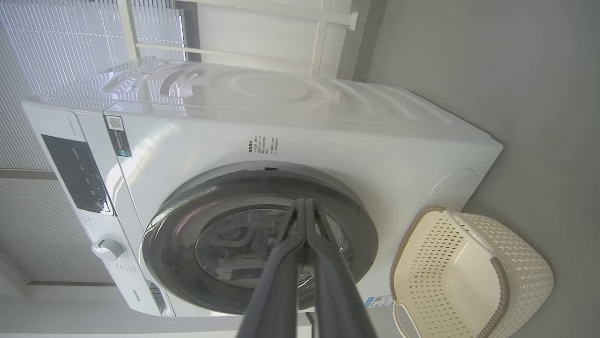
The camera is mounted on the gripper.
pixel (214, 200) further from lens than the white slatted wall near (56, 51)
no

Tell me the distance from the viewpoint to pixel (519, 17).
about 42.3 centimeters

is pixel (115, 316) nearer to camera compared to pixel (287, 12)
no

